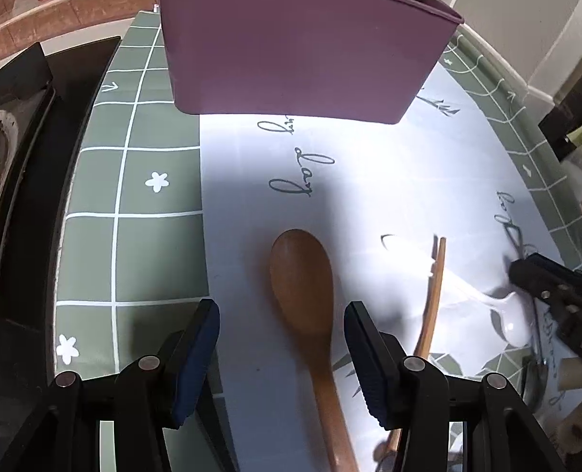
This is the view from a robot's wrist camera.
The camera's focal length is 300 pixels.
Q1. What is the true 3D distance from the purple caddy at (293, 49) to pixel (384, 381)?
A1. 6.7 inches

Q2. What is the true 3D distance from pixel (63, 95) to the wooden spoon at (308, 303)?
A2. 10.0 inches

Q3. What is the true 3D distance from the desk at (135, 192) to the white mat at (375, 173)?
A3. 6.0 inches

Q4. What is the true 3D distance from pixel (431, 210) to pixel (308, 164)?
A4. 3.5 inches

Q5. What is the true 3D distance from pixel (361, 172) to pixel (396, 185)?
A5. 1.0 inches

